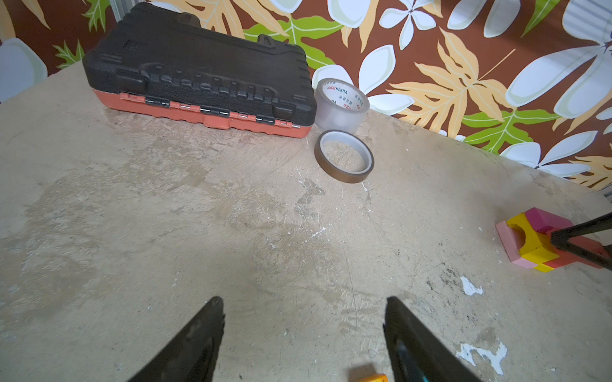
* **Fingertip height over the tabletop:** 11cm
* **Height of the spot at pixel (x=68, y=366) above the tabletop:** 0cm
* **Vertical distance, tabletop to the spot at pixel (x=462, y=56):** 13cm
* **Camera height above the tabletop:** 21cm
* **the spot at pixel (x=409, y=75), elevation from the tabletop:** 7cm
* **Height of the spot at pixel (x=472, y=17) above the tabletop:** 18cm
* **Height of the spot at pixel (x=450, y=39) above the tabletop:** 14cm
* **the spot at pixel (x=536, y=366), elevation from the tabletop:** 0cm
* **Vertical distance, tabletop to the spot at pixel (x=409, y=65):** 8cm
